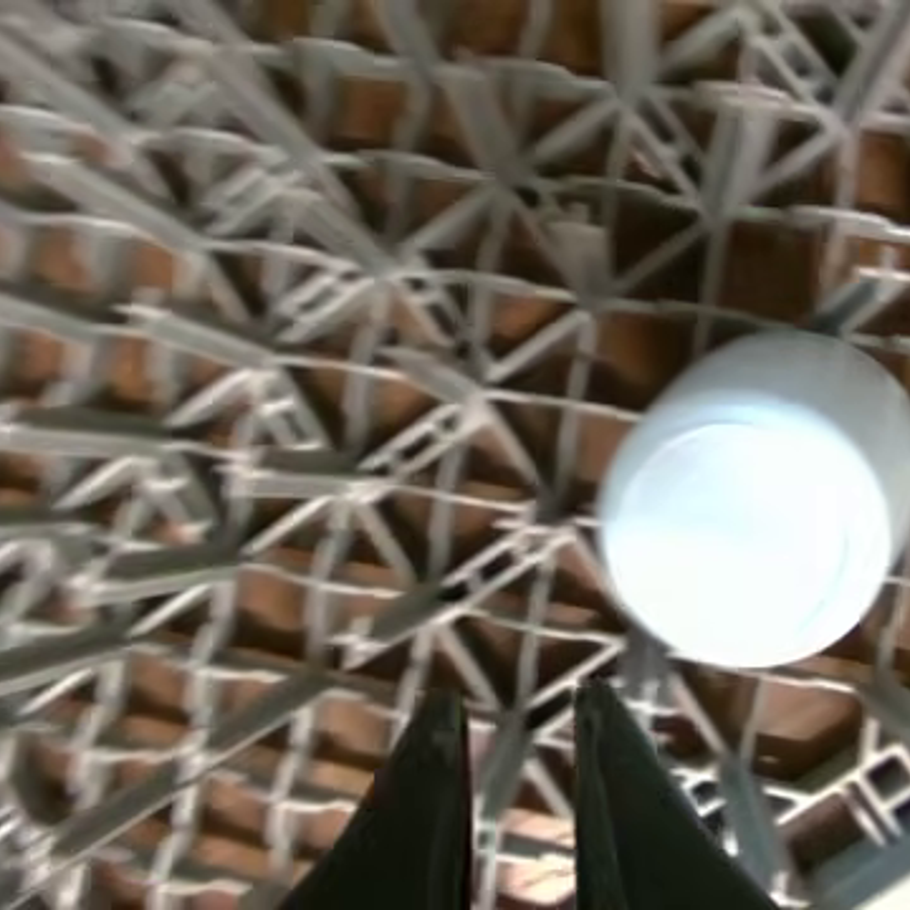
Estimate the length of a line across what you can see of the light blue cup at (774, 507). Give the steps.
True size ≈ 5.7 cm
Endpoints: (649, 410), (880, 590)
Apparent size = √((880 − 649)² + (590 − 410)²) = 293 px
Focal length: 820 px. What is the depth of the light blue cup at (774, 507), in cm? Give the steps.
Depth = focal length × true size / apparent size = 820 × 5.7 / 293 = 16.0 cm
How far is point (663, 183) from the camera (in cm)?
28.0
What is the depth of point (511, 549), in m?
0.283
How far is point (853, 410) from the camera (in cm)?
16.1
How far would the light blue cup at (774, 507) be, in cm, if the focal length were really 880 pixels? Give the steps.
Depth = focal length × true size / apparent size = 880 × 5.7 / 293 = 17.1 cm
